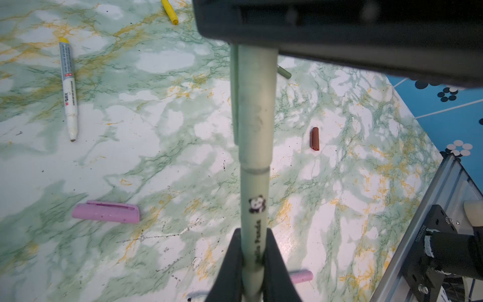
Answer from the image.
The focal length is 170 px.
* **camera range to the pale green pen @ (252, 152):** 2 in
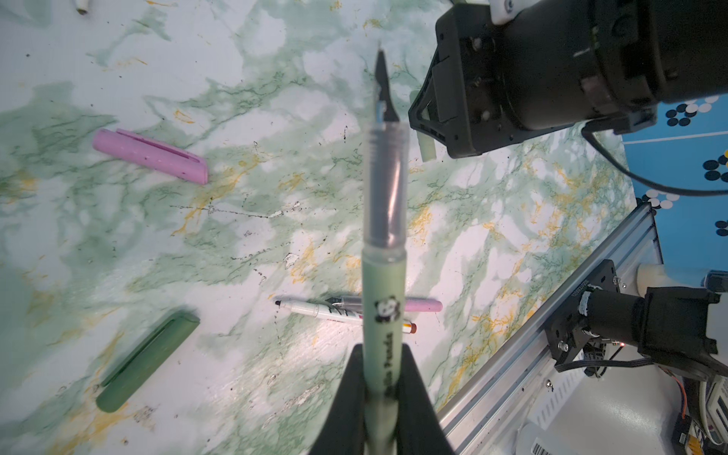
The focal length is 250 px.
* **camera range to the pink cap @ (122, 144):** 6 in
